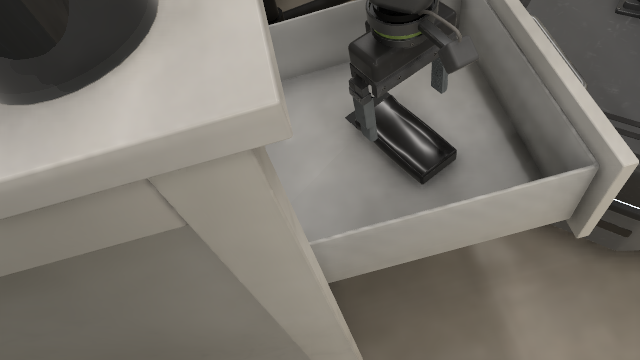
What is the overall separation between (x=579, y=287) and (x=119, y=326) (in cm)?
74.8

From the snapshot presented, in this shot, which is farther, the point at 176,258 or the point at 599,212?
the point at 599,212

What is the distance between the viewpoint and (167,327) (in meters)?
0.512

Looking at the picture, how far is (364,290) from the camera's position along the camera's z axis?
0.889 m

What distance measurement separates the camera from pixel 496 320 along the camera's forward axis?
0.818 meters

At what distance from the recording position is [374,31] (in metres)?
0.467

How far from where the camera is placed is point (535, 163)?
1.951 feet

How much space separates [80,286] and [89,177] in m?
0.243

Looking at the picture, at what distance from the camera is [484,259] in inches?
34.64

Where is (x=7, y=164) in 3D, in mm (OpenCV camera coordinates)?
(-129, -6, 192)

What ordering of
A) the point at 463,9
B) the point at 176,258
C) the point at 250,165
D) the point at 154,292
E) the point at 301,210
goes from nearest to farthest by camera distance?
1. the point at 250,165
2. the point at 176,258
3. the point at 154,292
4. the point at 301,210
5. the point at 463,9

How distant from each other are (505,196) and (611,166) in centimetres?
9.9

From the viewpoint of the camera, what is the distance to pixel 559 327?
79.4 centimetres

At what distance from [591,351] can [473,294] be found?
200 mm

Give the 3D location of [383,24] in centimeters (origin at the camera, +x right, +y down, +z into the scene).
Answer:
(6.0, -14.7, 44.0)

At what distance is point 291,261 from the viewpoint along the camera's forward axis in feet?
1.021

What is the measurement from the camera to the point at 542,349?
0.781 m

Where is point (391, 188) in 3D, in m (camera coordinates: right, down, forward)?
(0.094, 0.011, 0.613)

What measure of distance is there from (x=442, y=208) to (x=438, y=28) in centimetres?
17.2

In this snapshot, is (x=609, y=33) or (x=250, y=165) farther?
(x=609, y=33)

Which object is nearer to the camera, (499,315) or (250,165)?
(250,165)

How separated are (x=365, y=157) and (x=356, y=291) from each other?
1.132 ft

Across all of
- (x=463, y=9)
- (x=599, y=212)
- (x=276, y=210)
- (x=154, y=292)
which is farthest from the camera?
(x=463, y=9)
